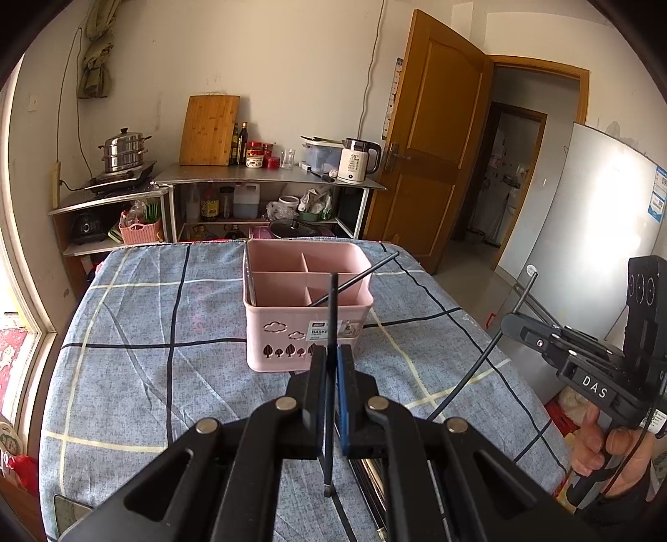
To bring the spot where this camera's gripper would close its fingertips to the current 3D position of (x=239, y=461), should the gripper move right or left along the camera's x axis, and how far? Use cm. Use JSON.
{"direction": "left", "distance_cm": 2.4}

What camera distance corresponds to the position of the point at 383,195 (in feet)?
4.89

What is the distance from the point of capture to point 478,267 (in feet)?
8.50

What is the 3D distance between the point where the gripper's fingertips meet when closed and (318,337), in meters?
0.18

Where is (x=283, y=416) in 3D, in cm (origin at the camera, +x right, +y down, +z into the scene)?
(-1.5, 4.2, 7.4)

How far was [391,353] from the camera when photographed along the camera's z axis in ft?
1.23

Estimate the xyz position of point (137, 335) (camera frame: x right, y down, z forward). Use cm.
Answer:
(-28.9, 7.4, 30.2)

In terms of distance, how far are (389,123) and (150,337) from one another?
1515 mm

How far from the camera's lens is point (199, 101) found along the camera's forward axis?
3.438 ft

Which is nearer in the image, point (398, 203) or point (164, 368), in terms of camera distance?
point (164, 368)

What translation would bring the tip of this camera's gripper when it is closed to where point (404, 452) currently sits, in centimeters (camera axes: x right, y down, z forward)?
(2.1, 1.1, -7.3)

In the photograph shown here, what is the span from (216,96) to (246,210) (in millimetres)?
760

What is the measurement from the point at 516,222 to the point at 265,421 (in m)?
3.13

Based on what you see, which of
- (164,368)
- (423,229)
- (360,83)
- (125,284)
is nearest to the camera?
(164,368)

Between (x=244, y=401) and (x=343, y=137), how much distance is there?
1.70m

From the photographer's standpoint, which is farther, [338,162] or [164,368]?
[338,162]

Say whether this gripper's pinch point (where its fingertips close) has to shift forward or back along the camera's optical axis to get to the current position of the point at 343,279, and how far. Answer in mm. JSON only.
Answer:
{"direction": "forward", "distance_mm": 188}

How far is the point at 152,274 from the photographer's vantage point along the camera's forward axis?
1.390 feet

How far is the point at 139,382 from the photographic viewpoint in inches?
9.69

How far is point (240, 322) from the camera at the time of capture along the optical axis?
0.38 metres

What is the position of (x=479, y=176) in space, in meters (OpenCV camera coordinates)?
(1.968, -1.445, 2.741)

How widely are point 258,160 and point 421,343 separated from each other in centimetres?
132.1

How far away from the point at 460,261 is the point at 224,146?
253.9 cm

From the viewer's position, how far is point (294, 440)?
68 millimetres

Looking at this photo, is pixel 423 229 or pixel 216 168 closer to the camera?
pixel 216 168

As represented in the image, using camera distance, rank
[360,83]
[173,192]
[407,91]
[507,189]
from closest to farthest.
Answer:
1. [173,192]
2. [407,91]
3. [360,83]
4. [507,189]

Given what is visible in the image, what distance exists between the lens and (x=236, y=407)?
0.26 m
